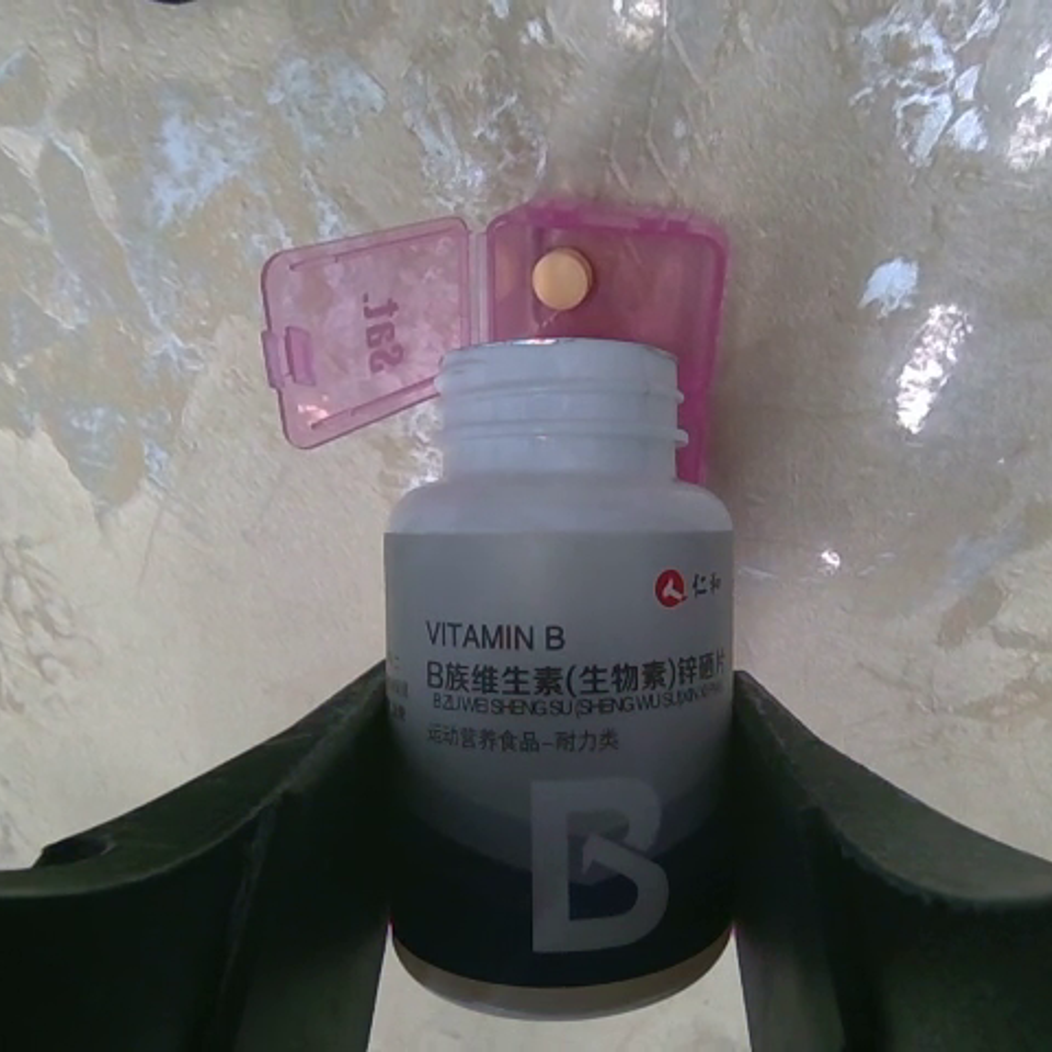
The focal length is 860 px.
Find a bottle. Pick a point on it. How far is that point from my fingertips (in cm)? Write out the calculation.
Where the fingertips would meet: at (567, 674), depth ≈ 14.8 cm
Bottle: at (559, 575), depth ≈ 10.1 cm
Ahead = object depth − fingertip depth = 10.1 − 14.8 = -4.7 cm
Right of the fingertips ≈ 0.2 cm
Down from the fingertips ≈ -1.9 cm
Total distance = √(ahead² + right² + down²) = √((-4.7)² + 0.2² + (-1.9)²) = 5.1 cm
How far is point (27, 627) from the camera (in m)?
0.239
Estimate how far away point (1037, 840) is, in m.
0.209
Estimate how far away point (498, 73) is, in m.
0.142
